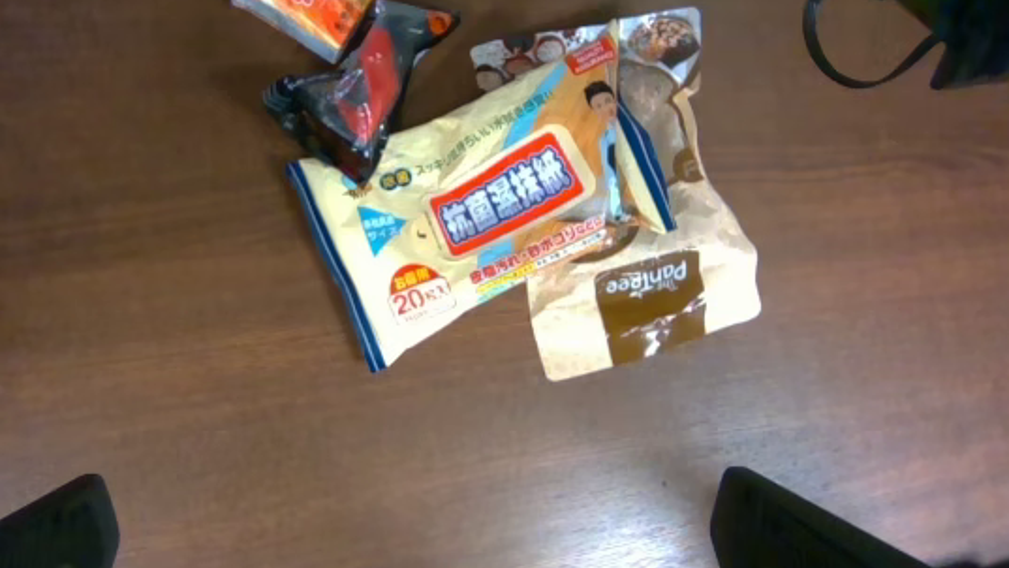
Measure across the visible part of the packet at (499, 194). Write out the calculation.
Real size: about 18.4 cm
Opposite edges: (330, 269), (621, 141)
Size in the image = sqrt((621 - 330)^2 + (269 - 141)^2) = 318 px
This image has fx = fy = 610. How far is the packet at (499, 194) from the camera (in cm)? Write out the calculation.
Depth = focal length * real size / size in the image = 610 * 18.4 / 318 = 35.3 cm
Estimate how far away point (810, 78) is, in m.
0.469
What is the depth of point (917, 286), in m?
0.476
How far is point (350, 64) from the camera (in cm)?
35.8
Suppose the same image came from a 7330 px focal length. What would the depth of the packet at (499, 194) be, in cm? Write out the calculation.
Depth = focal length * real size / size in the image = 7330 * 18.4 / 318 = 424.1 cm
